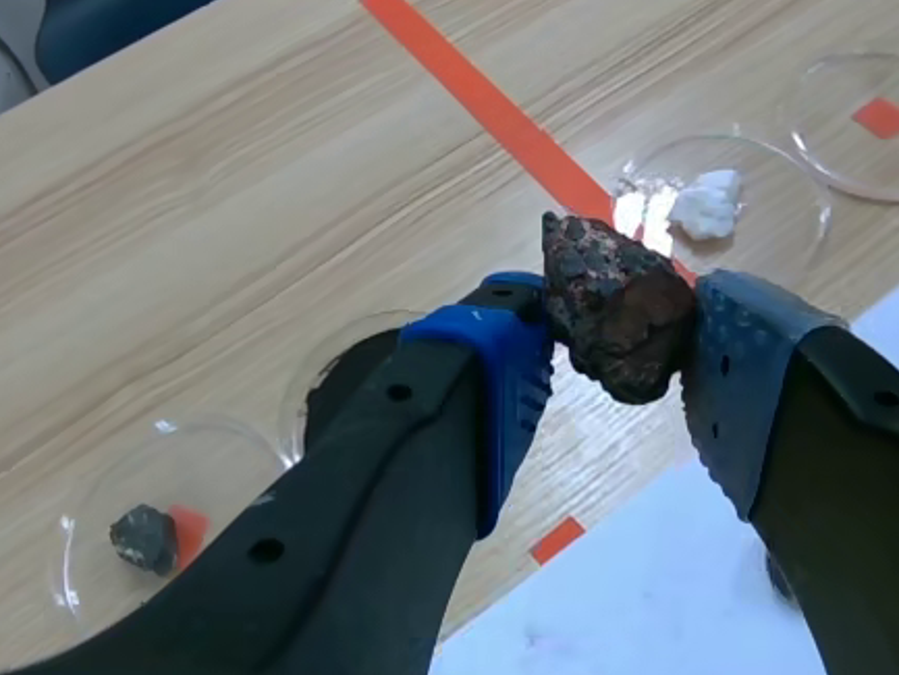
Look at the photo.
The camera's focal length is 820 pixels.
Q: Stitching this image onto the left end of a panorama, would the dark rock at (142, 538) sit nearer the stitch line than the far edge?
[A] yes [B] no
A: B
Q: Which direction, right or left, in the image should the dark rock be carried to place it onto the rough dark brown mineral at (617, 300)?
[A] left [B] right
A: B
Q: Flicking between left and right images of a stereo camera here, which would appear to jump less: the dark rock or the rough dark brown mineral?
[A] the dark rock [B] the rough dark brown mineral
A: A
Q: Were both items moved onto the same ray from the camera without changing their distances, which would be the occluder, the dark rock or the rough dark brown mineral?
[A] the rough dark brown mineral [B] the dark rock
A: A
Q: If the robot kept only the right half of the image, would the rough dark brown mineral still be visible?
[A] no [B] yes
A: B
